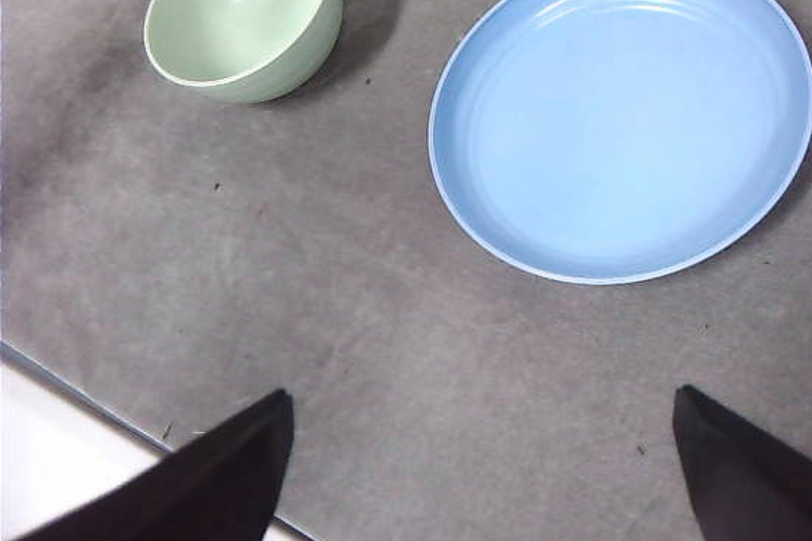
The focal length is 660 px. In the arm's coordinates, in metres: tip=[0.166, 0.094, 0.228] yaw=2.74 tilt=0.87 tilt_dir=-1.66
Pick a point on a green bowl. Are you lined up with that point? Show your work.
Green bowl: at (243, 12)
Spot straight below the gripper: (636, 504)
Offset right in the picture ≈ -0.239 m
Offset up in the picture ≈ 0.328 m
Picture right, in the arm's axes = (cos(yaw), sin(yaw)) = (cos(2.74), sin(2.74)) = (-0.920, 0.391)
Picture up, in the arm's axes = (-sin(yaw), cos(yaw)) = (-0.391, -0.920)
Move = offset right * picture right + offset up * picture up = -0.239 * (-0.920, 0.391) + 0.328 * (-0.391, -0.920) = (0.092, -0.395) m
Goal = tip + move = (0.166, 0.094) + (0.092, -0.395) = (0.258, -0.301) m
Length of the move = sqrt(0.092^2 + (-0.395)^2) = 0.406 m
Lined up (within 0.02 m)? 0.406 >= 0.02, so no
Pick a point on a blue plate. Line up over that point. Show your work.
Blue plate: at (621, 120)
Spot straight below the gripper: (636, 504)
Offset right in the picture ≈ 0.012 m, ignoring height (the point only appears left of the landing spot because of the viewpoint)
Offset up in the picture ≈ 0.200 m
Picture right, in the arm's axes = (cos(yaw), sin(yaw)) = (cos(2.74), sin(2.74)) = (-0.920, 0.391)
Picture up, in the arm's axes = (-sin(yaw), cos(yaw)) = (-0.391, -0.920)
Move = offset right * picture right + offset up * picture up = 0.012 * (-0.920, 0.391) + 0.200 * (-0.391, -0.920) = (-0.089, -0.179) m
Goal = tip + move = (0.166, 0.094) + (-0.089, -0.179) = (0.077, -0.085) m
Length of the move = sqrt((-0.089)^2 + (-0.179)^2) = 0.200 m
Lined up before the move (within 0.02 m)? 0.200 >= 0.02, so no
